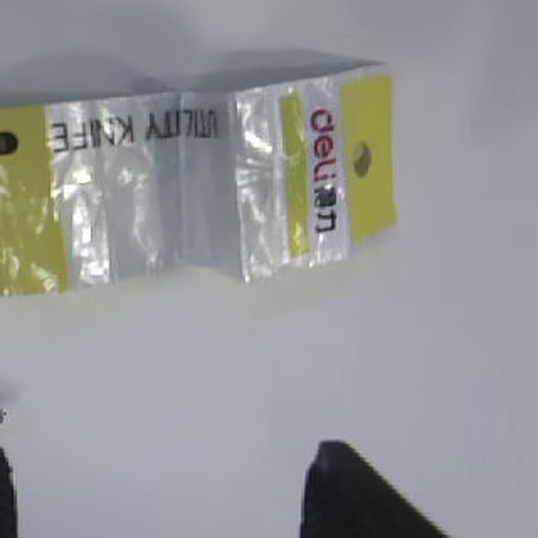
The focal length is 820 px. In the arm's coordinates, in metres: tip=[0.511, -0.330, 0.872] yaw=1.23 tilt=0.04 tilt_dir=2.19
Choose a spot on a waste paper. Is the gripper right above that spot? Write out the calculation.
Waste paper: pixel (74, 192)
Going straight down, the gripper lands at: (140, 280)
Offset right in the image ≈ -0.014 m
Offset up in the image ≈ 0.024 m
Image right, in the arm's axes = (cos(yaw), sin(yaw)) = (cos(1.23), sin(1.23)) = (0.334, 0.942)
Image up, in the arm's axes = (-sin(yaw), cos(yaw)) = (-0.942, 0.334)
Move = offset right * image right + offset up * image up = -0.014 * (0.334, 0.942) + 0.024 * (-0.942, 0.334) = (-0.027, -0.005) m
Target = tip + move = (0.511, -0.330) + (-0.027, -0.005) = (0.484, -0.335) m
Length of the move = sqrt((-0.027)^2 + (-0.005)^2) = 0.027 m
Lined up (within 0.02 m)? 0.027 >= 0.02, so no
